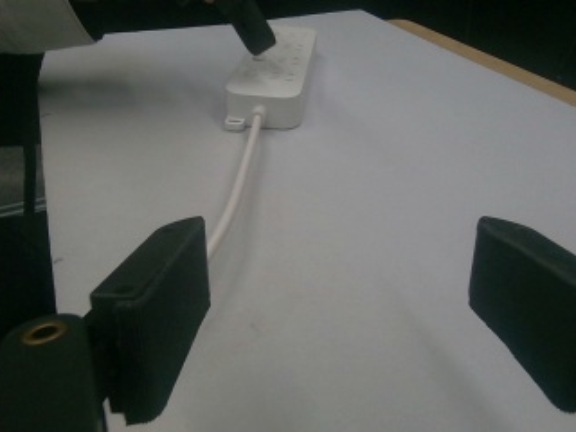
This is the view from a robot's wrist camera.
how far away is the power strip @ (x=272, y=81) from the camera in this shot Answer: 35.4 cm
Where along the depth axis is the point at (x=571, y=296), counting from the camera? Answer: 7.3 cm
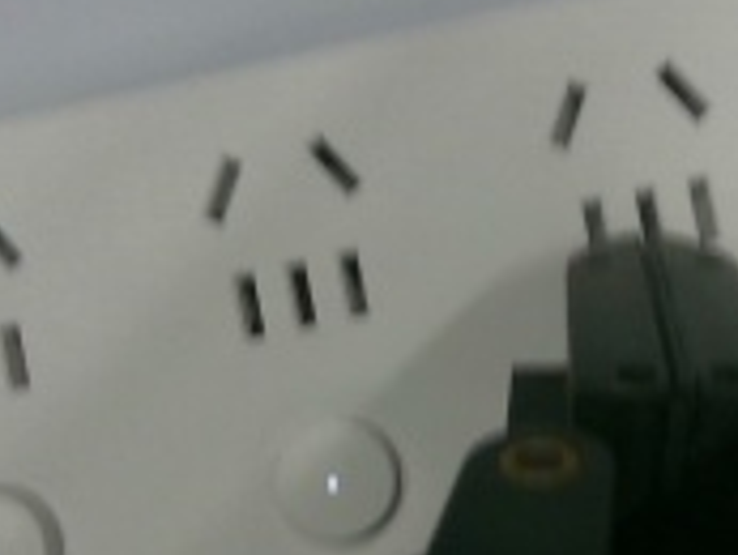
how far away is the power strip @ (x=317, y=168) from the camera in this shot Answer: 11.7 cm
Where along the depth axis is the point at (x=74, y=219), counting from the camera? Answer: 12.3 cm
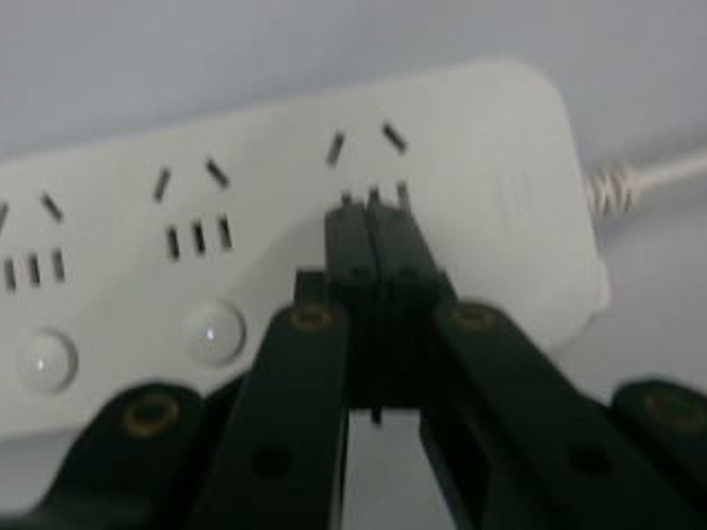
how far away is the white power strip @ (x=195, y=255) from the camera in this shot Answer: 11.2 cm
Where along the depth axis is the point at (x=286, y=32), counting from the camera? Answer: 14.4 cm
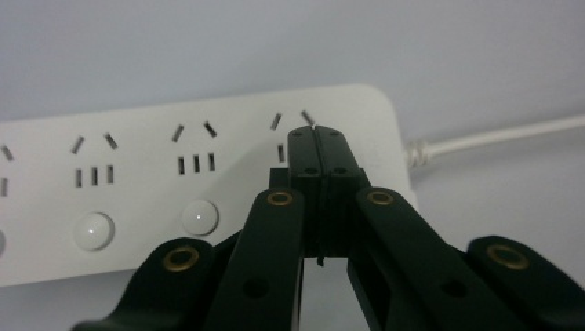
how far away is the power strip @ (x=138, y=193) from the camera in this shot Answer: 12.2 cm
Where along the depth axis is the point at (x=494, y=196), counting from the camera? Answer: 15.8 cm
